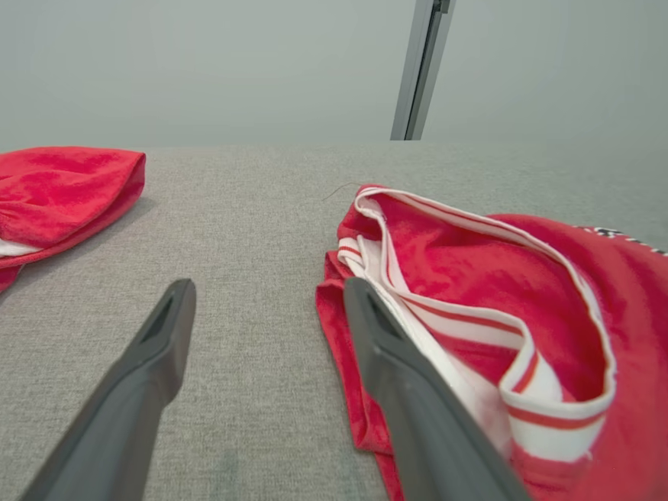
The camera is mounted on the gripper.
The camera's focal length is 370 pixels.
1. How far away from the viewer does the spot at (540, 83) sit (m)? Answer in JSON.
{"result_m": 0.742}
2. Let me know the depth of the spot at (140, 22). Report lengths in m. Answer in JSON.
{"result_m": 0.547}
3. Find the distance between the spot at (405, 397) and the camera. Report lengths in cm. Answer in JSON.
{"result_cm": 7.1}
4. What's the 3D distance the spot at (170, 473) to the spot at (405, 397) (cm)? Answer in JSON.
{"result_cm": 11.8}
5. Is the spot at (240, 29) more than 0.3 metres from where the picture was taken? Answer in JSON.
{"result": true}
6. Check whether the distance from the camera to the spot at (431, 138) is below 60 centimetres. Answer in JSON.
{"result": false}
